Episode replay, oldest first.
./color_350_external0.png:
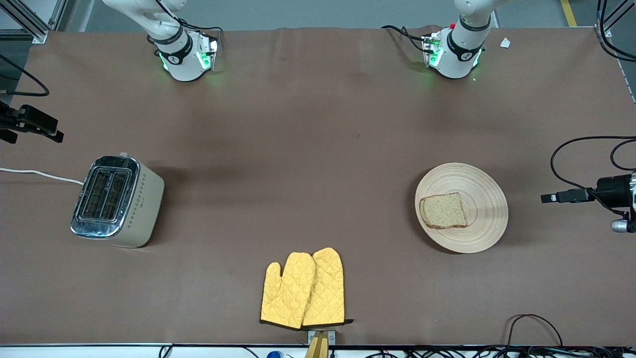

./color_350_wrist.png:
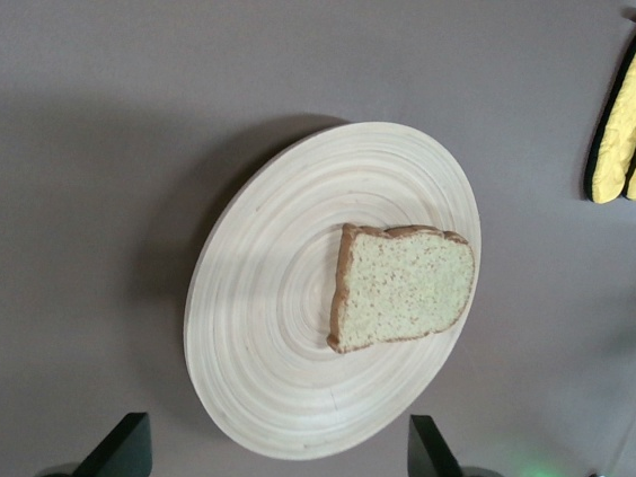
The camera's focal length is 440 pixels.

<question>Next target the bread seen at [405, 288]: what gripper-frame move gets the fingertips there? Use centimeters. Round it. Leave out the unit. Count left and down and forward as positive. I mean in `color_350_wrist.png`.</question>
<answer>(-10, -3, 24)</answer>
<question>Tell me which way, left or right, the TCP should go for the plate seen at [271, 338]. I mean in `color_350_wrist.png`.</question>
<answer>left</answer>
